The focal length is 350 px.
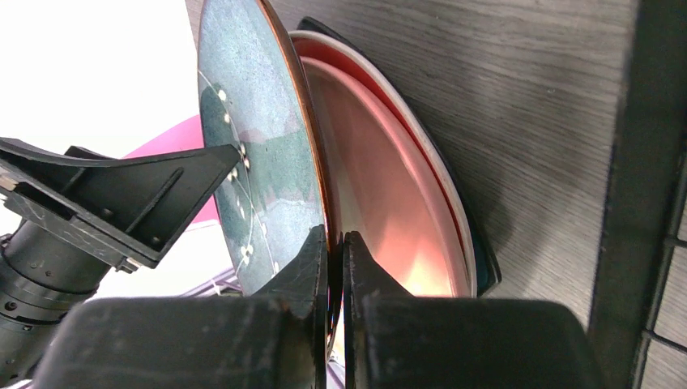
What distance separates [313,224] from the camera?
165 mm

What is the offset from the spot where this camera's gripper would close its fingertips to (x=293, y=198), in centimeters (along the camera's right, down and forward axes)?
(-2.3, -1.6, 3.0)

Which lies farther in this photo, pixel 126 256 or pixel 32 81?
pixel 32 81

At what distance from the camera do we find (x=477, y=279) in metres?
0.15

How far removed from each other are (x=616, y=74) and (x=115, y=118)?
54.1 centimetres

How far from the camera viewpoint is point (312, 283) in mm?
87

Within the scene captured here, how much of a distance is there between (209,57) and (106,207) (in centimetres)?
11.0

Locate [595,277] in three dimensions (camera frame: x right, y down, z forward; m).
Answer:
(0.100, 0.033, 0.139)

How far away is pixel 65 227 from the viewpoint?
0.20 m

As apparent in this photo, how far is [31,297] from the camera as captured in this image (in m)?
0.21

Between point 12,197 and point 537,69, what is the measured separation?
26.3cm

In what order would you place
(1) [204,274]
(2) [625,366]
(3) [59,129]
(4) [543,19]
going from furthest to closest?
(1) [204,274]
(3) [59,129]
(2) [625,366]
(4) [543,19]

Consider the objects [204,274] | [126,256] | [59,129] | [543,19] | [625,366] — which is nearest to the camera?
[543,19]

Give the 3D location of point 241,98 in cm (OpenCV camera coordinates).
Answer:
(-6.0, -5.6, 20.2)

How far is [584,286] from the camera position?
147mm

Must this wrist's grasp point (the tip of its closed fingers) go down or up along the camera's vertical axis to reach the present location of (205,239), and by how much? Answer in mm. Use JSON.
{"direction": "down", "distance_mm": 67}

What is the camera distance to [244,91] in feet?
0.64

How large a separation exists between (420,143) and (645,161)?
73mm

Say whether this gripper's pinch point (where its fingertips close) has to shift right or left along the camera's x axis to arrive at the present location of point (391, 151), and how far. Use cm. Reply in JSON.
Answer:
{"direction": "right", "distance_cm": 2.1}

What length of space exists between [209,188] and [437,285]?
150mm

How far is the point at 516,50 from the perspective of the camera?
0.13 m

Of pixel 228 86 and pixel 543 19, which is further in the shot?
pixel 228 86

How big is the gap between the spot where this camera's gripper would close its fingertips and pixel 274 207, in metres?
0.07

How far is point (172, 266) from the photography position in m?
0.64

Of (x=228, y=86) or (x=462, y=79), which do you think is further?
(x=228, y=86)

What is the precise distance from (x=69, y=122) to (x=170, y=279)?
330 mm

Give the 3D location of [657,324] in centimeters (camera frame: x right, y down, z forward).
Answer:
(11.7, 4.8, 13.0)
